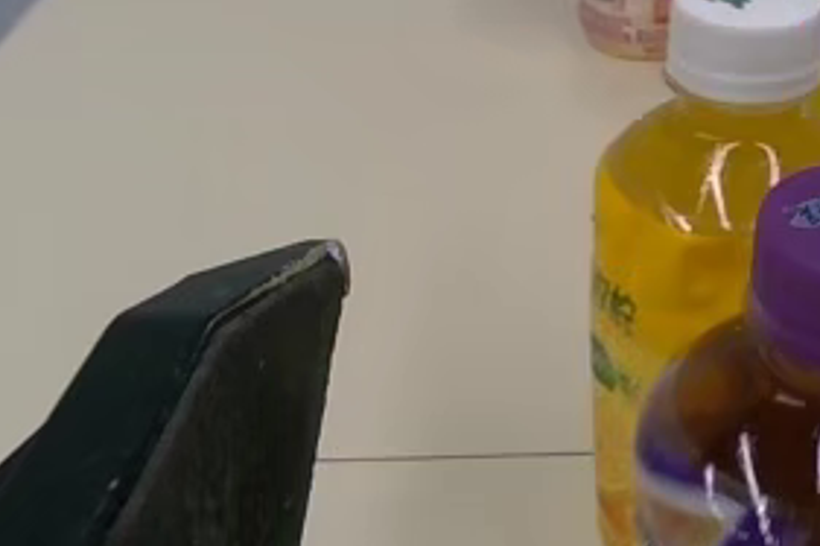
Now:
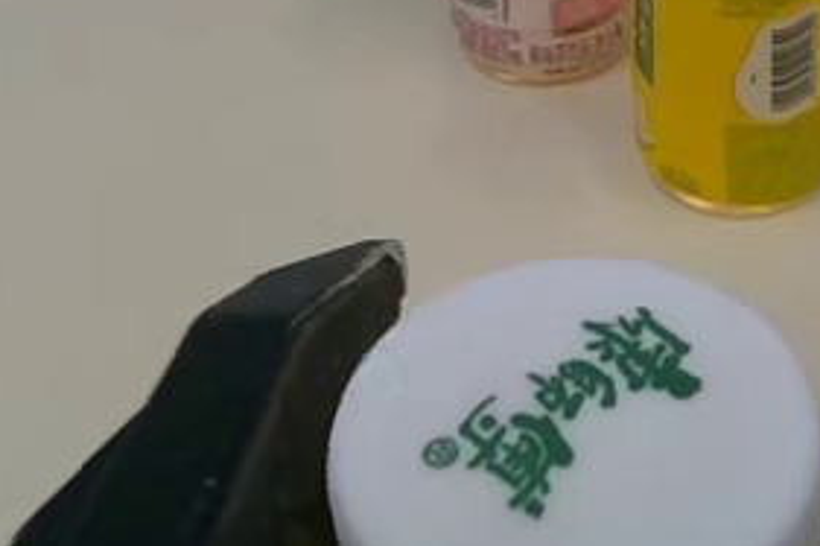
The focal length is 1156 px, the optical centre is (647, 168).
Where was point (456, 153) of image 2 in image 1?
[583, 98]
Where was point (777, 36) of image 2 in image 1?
hidden
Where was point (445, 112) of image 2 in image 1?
[573, 74]
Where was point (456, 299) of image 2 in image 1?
out of view
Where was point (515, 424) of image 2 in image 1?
moved
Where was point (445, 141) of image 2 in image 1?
[575, 91]
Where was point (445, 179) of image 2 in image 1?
[576, 113]
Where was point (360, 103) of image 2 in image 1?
[512, 66]
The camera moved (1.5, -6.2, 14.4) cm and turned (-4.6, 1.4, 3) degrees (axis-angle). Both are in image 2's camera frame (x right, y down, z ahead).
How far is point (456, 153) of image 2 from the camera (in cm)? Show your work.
Match in image 1: (583, 98)
Lens distortion: small
Corrected for the turn = (583, 98) rotated by (4.6, -1.4, -3) degrees = (548, 8)
Shift in y = 8 - 153 = -145 px
Pixels from centre = 8 - 168 = -160 px
Depth = (focal length * move down - pixels from centre * move ahead) / shift = (1156 * (-6.2) - (-160) * 14.4) / (-145) = (-7167.2 - (-2304)) / (-145) = -4863.2 / (-145) = 33.5 cm
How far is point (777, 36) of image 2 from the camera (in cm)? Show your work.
Match in image 1: hidden, so can't triangulate
Estimated depth ≈ 27.5 cm
